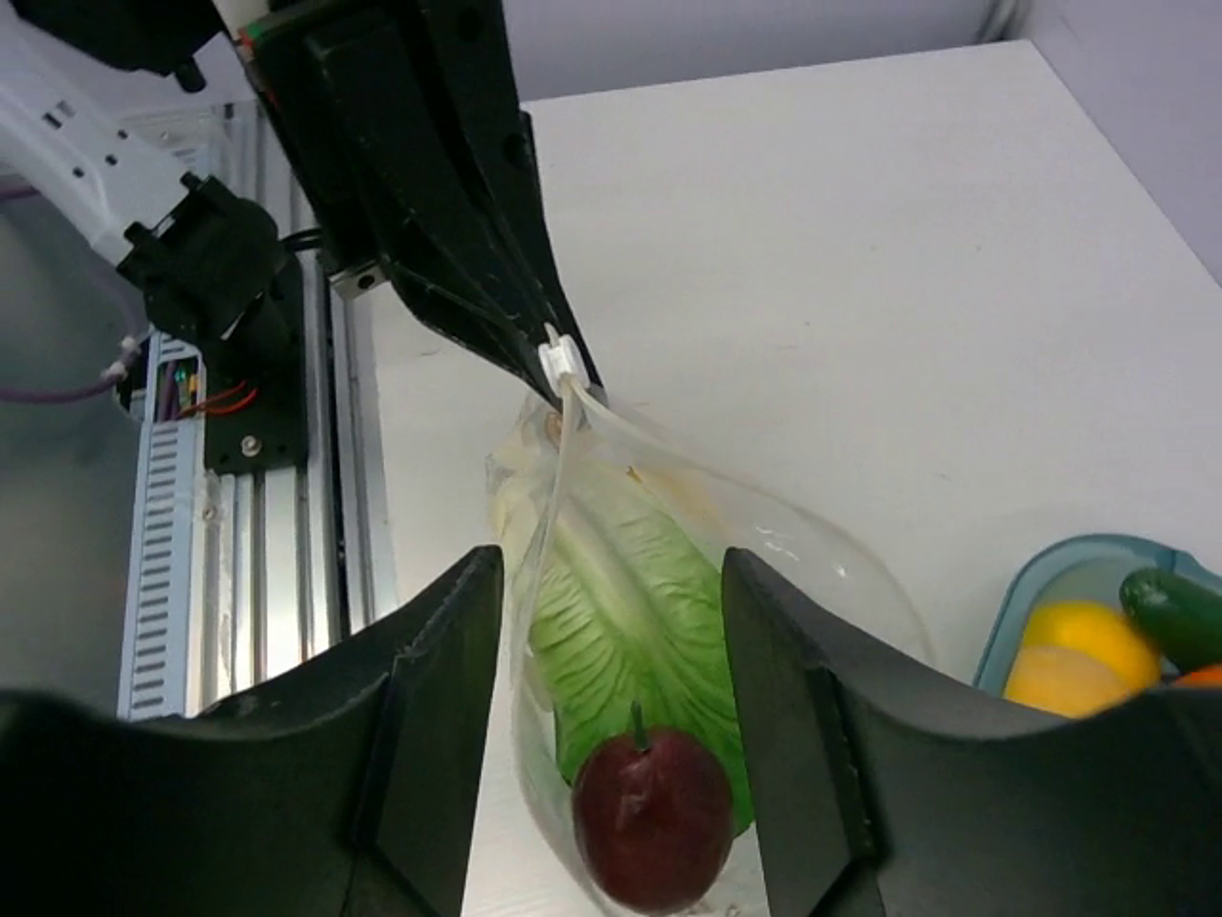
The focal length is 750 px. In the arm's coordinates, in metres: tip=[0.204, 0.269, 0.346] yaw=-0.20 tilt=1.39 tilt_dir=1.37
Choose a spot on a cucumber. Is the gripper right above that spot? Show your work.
Cucumber: pixel (1177, 612)
Where the gripper would land: (594, 782)
Gap right in the image ≈ 0.312 m
Gap up in the image ≈ 0.072 m
Image right, in the arm's axes = (cos(yaw), sin(yaw)) = (cos(-0.20), sin(-0.20)) = (0.980, -0.199)
Image up, in the arm's axes = (-sin(yaw), cos(yaw)) = (0.199, 0.980)
Move = gap right · image right + gap up · image up = 0.312 · (0.980, -0.199) + 0.072 · (0.199, 0.980) = (0.320, 0.008) m
Goal = tip + move = (0.204, 0.269) + (0.320, 0.008) = (0.524, 0.277) m
Distance to move = √(0.320² + 0.008²) = 0.320 m
Lined up (within 0.02 m)? 0.320 ≥ 0.02, so no
